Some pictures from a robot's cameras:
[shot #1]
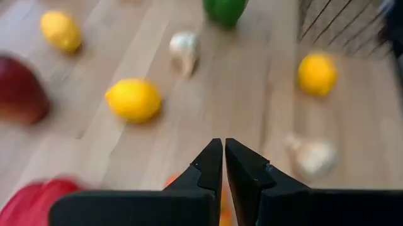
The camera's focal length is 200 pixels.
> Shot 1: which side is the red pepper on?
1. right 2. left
2
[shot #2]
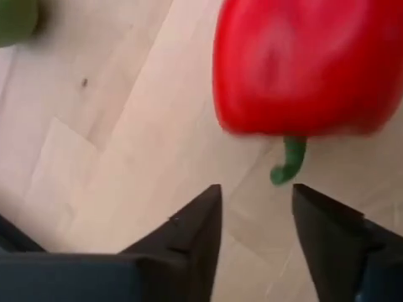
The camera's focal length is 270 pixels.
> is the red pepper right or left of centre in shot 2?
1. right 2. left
1
